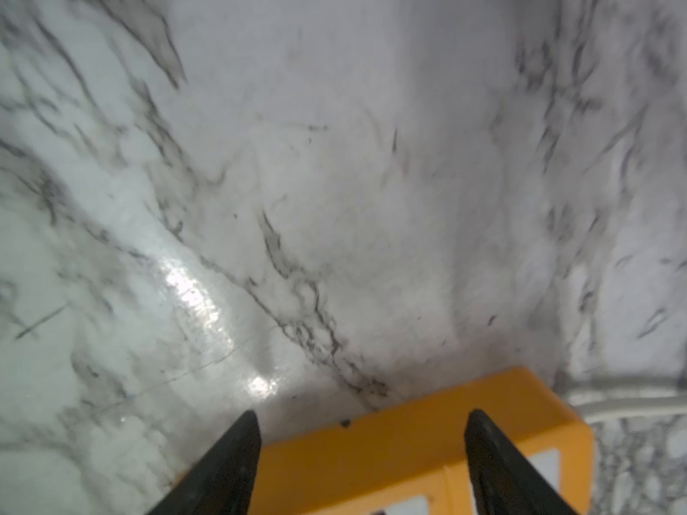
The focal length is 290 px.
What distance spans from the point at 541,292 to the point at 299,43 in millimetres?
121

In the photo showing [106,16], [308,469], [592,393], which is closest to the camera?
[106,16]

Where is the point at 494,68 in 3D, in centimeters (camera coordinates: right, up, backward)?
(4.9, 5.7, -9.2)

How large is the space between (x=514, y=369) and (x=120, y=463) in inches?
6.25

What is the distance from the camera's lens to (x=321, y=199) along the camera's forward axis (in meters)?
0.096

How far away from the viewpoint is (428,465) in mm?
91

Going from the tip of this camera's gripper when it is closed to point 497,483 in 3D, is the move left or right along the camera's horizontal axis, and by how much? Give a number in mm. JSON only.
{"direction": "right", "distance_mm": 35}

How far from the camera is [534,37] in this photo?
0.297 ft

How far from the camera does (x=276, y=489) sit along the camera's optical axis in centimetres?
9.7

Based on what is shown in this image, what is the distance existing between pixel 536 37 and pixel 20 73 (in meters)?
0.148

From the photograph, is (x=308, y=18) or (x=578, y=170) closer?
(x=308, y=18)

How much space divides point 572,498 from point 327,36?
0.542ft

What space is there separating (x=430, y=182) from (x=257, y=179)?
0.187 feet

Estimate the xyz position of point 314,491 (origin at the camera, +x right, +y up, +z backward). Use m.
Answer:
(-0.009, -0.071, -0.093)

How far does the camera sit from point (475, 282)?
109 mm

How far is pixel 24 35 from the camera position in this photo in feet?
0.255

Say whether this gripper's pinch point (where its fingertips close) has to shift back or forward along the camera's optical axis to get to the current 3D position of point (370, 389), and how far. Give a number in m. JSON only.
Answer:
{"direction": "forward", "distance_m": 0.020}

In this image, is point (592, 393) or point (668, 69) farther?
point (592, 393)

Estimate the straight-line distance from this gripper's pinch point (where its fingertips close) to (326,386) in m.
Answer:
0.021

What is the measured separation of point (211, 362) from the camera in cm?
10.4

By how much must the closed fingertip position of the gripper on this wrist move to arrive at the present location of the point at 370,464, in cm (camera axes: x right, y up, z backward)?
(0.5, -1.4, -0.2)

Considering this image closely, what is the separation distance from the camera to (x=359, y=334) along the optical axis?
10.8 cm

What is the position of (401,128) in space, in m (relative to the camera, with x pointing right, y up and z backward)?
(0.019, 0.039, -0.093)

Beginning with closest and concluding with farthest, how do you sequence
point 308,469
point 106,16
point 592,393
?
point 106,16 → point 308,469 → point 592,393

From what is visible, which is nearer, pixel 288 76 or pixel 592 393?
pixel 288 76

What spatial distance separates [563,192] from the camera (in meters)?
0.105
